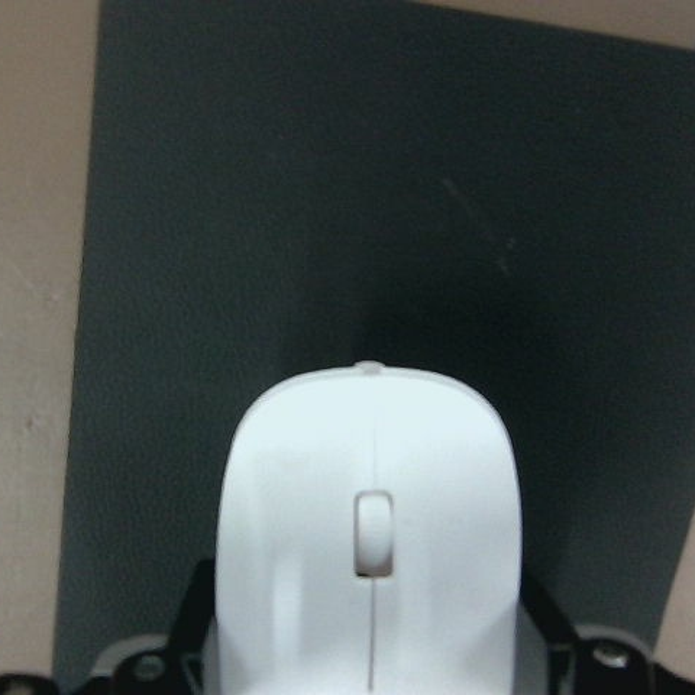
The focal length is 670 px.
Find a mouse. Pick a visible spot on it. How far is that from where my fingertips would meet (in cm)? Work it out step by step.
Where the fingertips would meet: at (358, 594), depth ≈ 16.0 cm
Mouse: at (371, 536), depth ≈ 12.3 cm
Ahead = object depth − fingertip depth = 12.3 − 16.0 = -3.7 cm
Right of the fingertips ≈ 0.0 cm
Down from the fingertips ≈ -2.5 cm
Straight-line distance = √(ahead² + right² + down²) = √((-3.7)² + 0.0² + (-2.5)²) = 4.5 cm
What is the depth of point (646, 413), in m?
0.172
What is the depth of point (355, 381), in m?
0.125
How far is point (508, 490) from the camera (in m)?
0.125
